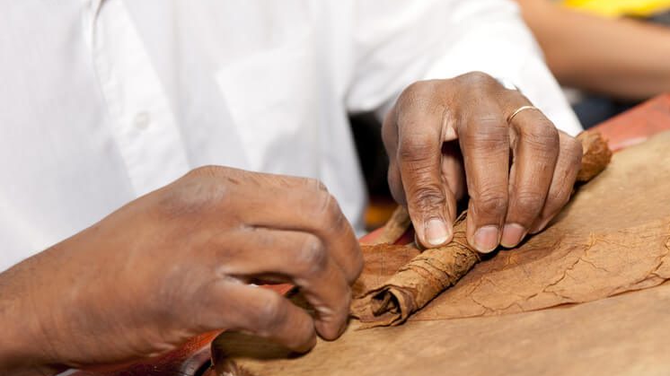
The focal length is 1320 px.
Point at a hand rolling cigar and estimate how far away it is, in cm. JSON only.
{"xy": [448, 257], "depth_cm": 62.1}
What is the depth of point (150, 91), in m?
0.756
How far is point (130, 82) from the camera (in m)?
0.751
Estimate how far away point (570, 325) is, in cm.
57.4
